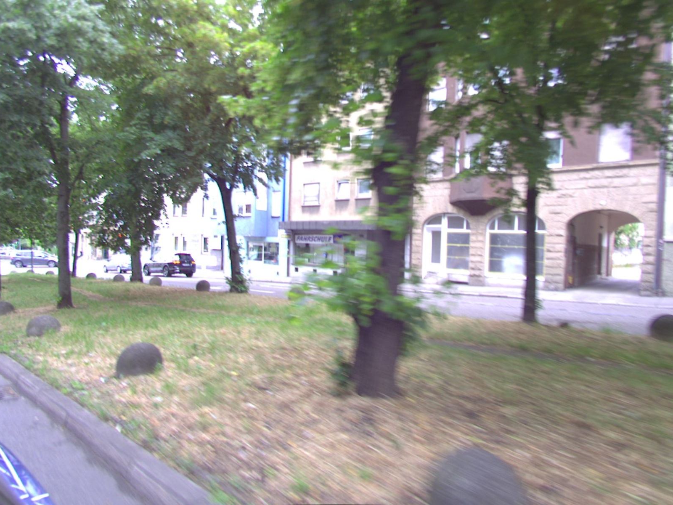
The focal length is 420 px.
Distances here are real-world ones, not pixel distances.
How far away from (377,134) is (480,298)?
1234 centimetres

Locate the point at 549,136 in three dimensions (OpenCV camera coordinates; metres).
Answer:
(3.05, -1.62, 5.98)

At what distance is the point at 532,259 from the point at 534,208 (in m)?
2.00

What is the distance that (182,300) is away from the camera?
34.3ft

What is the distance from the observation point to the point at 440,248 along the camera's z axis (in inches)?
867

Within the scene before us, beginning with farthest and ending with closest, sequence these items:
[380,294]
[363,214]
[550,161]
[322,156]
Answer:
[363,214] > [380,294] > [550,161] > [322,156]

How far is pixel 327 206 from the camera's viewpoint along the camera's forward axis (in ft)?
80.3

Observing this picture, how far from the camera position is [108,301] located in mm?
10117

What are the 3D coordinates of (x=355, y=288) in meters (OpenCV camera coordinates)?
(0.89, 1.58, 19.29)

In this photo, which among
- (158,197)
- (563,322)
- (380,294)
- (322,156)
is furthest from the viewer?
(380,294)

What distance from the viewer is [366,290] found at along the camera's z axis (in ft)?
59.5

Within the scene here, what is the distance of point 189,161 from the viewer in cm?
1047

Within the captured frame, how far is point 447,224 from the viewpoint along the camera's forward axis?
19.7 m

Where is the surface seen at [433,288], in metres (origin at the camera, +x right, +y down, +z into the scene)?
(4.05, 1.49, 17.58)

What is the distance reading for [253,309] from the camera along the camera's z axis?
29.2 feet

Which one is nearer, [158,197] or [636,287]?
[158,197]

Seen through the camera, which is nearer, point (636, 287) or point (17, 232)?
point (636, 287)

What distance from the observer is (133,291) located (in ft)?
41.2

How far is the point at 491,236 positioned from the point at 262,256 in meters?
15.6

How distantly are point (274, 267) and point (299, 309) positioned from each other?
19.3m

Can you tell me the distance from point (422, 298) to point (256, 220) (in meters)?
16.2

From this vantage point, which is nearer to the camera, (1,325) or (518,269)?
(1,325)

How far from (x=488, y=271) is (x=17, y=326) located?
16459mm
